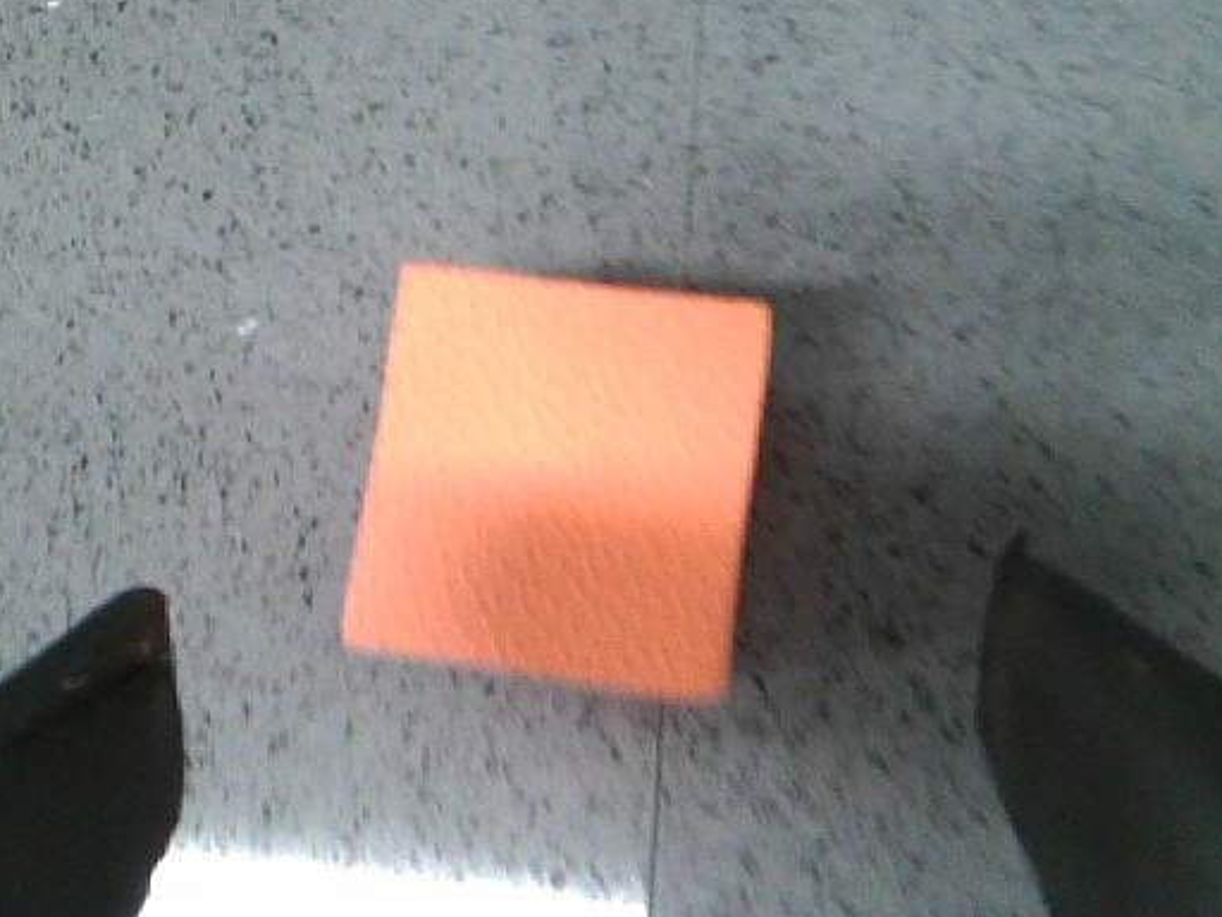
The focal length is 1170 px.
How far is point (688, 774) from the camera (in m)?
0.227
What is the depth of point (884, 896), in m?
0.218
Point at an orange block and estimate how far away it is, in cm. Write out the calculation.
Pixel: (557, 497)
Opposite edges: (533, 673), (582, 283)
Size in the image = sqrt((582 - 533)**2 + (673 - 283)**2) = 393 px
Physical size ~ 6.1 cm
Distance from the camera = focal length * physical size / size in the image = 1170 * 6.1 / 393 = 18.2 cm
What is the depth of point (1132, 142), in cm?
24.8
